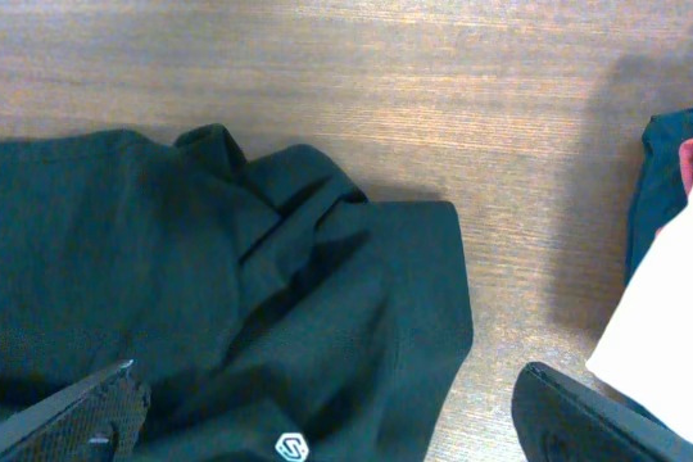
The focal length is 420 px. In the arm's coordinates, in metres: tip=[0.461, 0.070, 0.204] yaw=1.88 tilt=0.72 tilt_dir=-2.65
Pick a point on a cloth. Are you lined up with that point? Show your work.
Cloth: at (670, 345)
Where the gripper would land if it went straight down: (373, 360)
Gap right in the picture ≈ 0.155 m
Gap up in the picture ≈ 0.010 m
Picture right, in the arm's axes = (cos(yaw), sin(yaw)) = (cos(1.88), sin(1.88)) = (-0.304, 0.953)
Picture up, in the arm's axes = (-sin(yaw), cos(yaw)) = (-0.953, -0.304)
Move = gap right × picture right + gap up × picture up = 0.155 × (-0.304, 0.953) + 0.010 × (-0.953, -0.304) = (-0.057, 0.145) m
New position = tip + move = (0.461, 0.070) + (-0.057, 0.145) = (0.404, 0.215) m
Distance to move = √((-0.057)² + 0.145²) = 0.156 m
Lined up (within 0.02 m)? 0.156 ≥ 0.02, so no
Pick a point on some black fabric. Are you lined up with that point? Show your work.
Black fabric: at (180, 257)
Where the gripper would land if it went straight down: (373, 360)
Gap right in the picture ≈ -0.142 m
Gap up in the picture ≈ 0.072 m
Picture right, in the arm's axes = (cos(yaw), sin(yaw)) = (cos(1.88), sin(1.88)) = (-0.304, 0.953)
Picture up, in the arm's axes = (-sin(yaw), cos(yaw)) = (-0.953, -0.304)
Move = gap right × picture right + gap up × picture up = -0.142 × (-0.304, 0.953) + 0.072 × (-0.953, -0.304) = (-0.025, -0.157) m
New position = tip + move = (0.461, 0.070) + (-0.025, -0.157) = (0.436, -0.087) m
Distance to move = √((-0.025)² + (-0.157)²) = 0.159 m
Lined up (within 0.02 m)? 0.159 ≥ 0.02, so no
